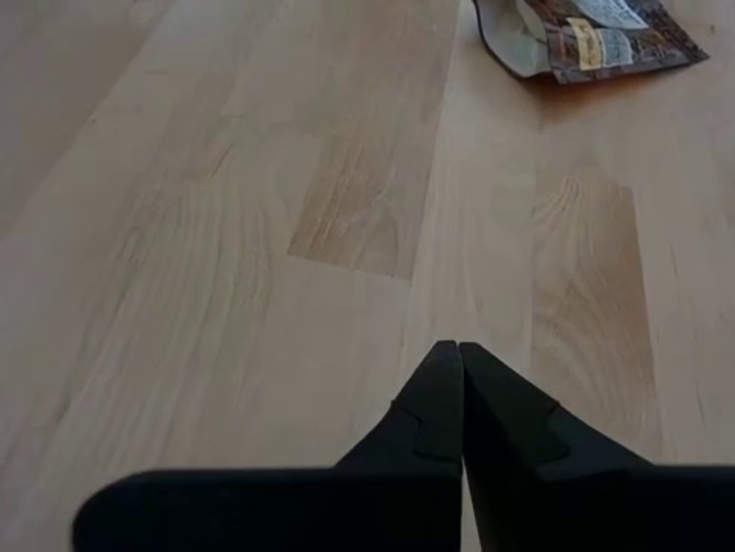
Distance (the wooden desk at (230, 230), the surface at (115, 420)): 6.8 cm
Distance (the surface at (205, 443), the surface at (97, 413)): 3.1 cm
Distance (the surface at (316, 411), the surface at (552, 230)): 11.1 cm
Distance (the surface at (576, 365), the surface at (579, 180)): 8.5 cm
